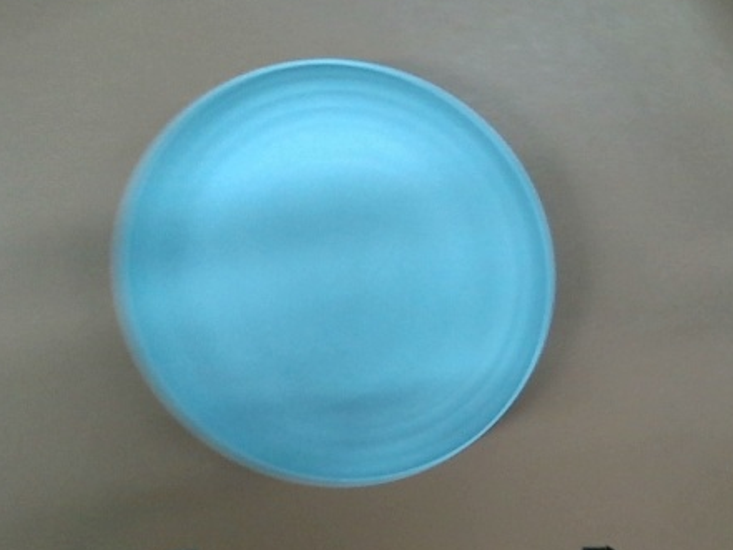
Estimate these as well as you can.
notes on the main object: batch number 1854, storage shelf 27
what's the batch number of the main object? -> its batch number is 1854.
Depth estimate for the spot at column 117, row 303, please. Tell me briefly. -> It's 12.9 inches away.
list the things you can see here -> a light blue plate, the grey-brown surface under it, and a small bit of something black at the bottom edge.
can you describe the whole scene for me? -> a round, light blue plate sits on a plain grey-brown surface. the picture is a bit blurry, with soft light shining off the plate, and a tiny bit of something black pokes in at the bottom edge.
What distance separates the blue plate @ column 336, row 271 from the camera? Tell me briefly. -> 12.3 inches or so.
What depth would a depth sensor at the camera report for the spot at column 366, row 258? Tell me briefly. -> That's 12.1 inches.
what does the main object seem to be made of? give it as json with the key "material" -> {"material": "plastic"}
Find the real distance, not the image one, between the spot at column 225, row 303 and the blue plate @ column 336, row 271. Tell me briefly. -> approx 2.2 inches
